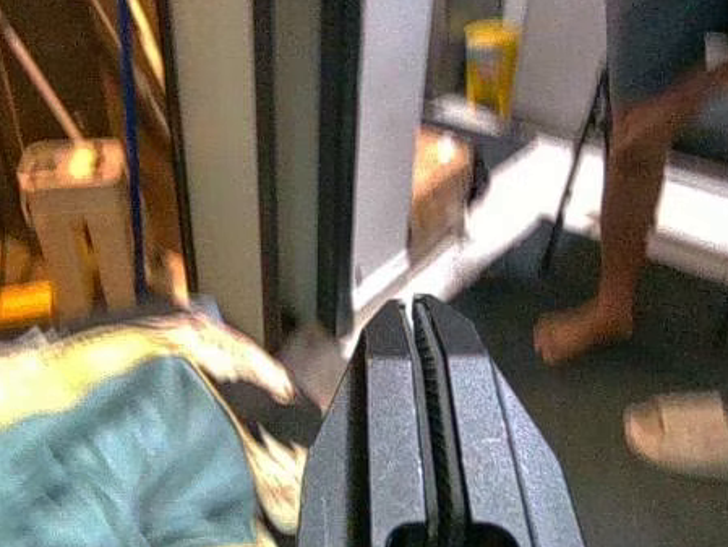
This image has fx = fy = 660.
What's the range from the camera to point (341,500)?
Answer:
7.2 centimetres from the camera.
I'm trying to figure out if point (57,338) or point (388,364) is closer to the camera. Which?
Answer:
Point (388,364) is closest.
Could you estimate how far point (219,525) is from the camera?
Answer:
I'd say 28.8 centimetres.
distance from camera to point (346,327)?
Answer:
127.3 centimetres.
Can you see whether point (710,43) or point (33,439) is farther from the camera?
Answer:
Point (710,43) is further away.
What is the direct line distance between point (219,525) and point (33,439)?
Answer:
Around 8.6 centimetres, point to point.
